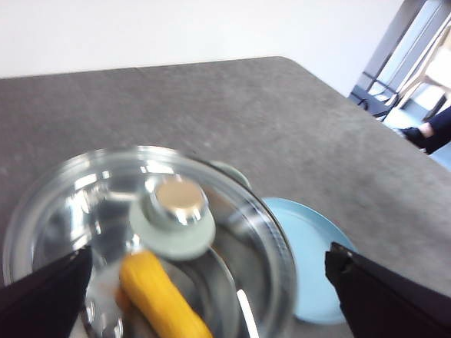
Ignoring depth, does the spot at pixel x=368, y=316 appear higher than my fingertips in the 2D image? no
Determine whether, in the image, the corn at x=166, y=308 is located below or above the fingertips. below
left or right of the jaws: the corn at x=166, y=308 left
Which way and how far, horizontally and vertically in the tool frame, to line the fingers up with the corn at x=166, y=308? left by 0.040 meters / down by 0.144 meters
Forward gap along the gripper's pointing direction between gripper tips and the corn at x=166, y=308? 0.143 meters
